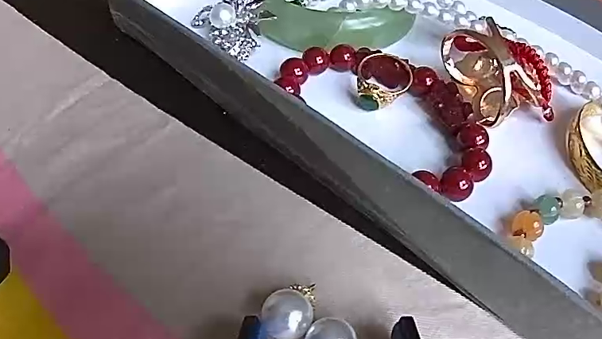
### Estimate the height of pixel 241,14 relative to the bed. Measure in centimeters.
roughly 2.0 centimetres

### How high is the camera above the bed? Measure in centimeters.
roughly 12.5 centimetres

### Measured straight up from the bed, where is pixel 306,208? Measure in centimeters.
roughly 0.0 centimetres

